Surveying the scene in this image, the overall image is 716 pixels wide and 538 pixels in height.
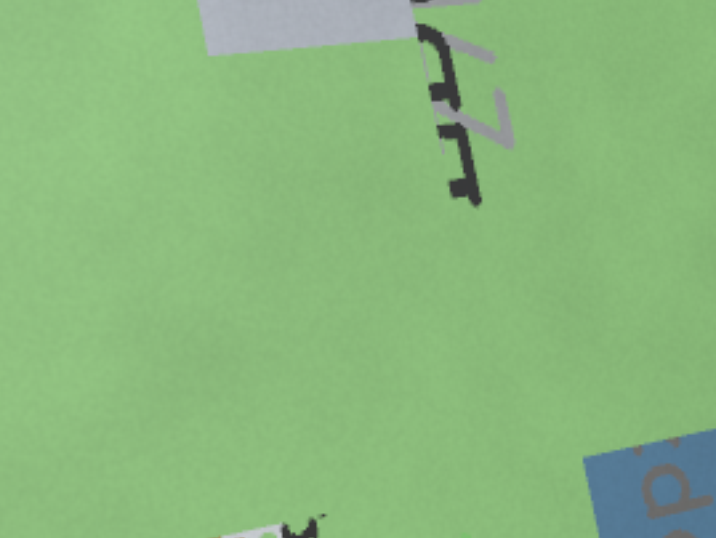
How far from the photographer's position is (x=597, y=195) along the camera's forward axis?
0.159 metres

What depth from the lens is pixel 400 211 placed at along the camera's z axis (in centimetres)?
14.9

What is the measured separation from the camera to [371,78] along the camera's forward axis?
151mm

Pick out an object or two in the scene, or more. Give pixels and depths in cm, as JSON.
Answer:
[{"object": "book", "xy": [280, 350], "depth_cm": 14.1}]

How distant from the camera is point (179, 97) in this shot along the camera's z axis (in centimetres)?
14.2

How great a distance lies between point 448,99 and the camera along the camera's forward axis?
0.154 m

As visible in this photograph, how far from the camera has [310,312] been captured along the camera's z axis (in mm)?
143
